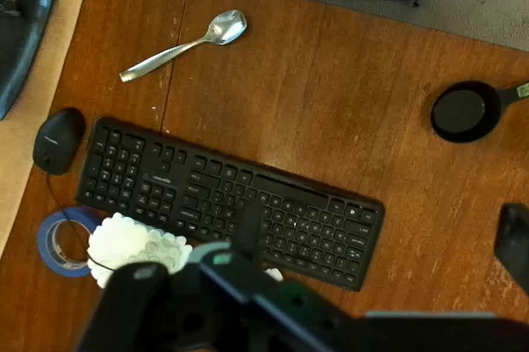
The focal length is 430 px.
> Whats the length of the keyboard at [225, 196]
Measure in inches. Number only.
17.8
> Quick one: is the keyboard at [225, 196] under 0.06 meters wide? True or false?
False
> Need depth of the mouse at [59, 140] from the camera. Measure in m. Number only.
0.642
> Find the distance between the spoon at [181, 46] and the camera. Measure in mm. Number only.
624
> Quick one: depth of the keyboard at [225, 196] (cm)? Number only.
64.3
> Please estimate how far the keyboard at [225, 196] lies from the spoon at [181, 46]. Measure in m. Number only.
0.227
